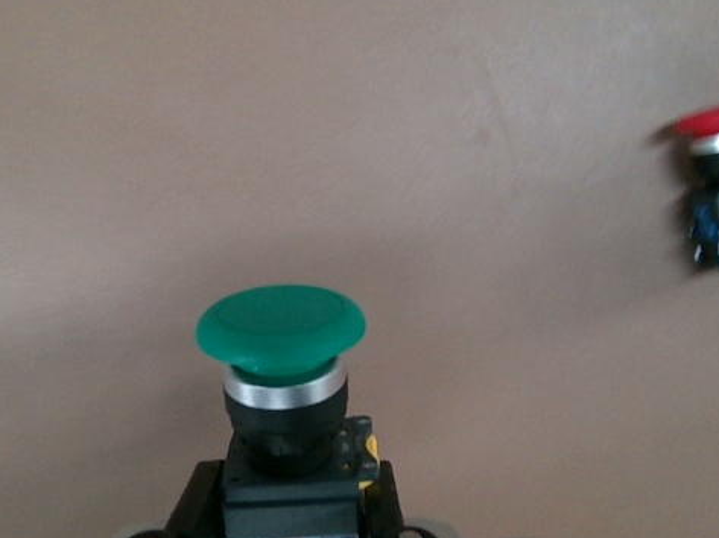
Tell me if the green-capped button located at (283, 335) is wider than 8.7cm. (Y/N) N
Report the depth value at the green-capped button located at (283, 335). 13.0cm
